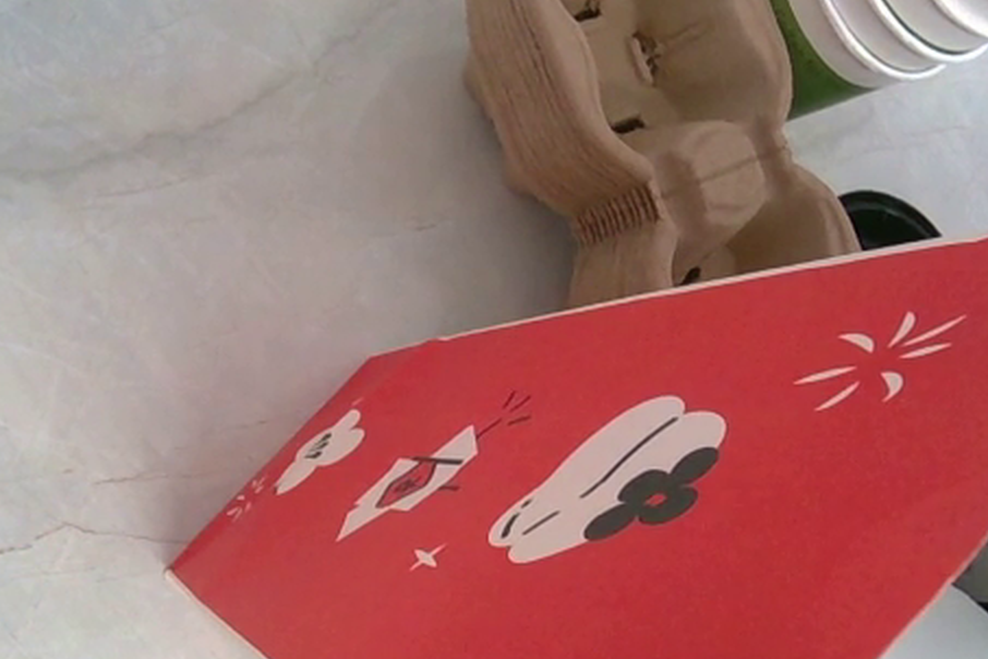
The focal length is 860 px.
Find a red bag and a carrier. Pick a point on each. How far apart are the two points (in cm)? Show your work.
Red bag: at (690, 629), depth ≈ 7.9 cm
Carrier: at (646, 103), depth ≈ 33.9 cm
Gap in the image plane ≈ 15.2 cm
Depth gap = 33.9 - 7.9 = 26.0 cm
Straight-line distance = sqrt(gap in the image plane^2 + depth gap^2) = sqrt(15.2^2 + 26.0^2) = 30.1 cm
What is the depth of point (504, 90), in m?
0.30
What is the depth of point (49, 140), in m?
0.29
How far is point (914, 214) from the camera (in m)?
0.39
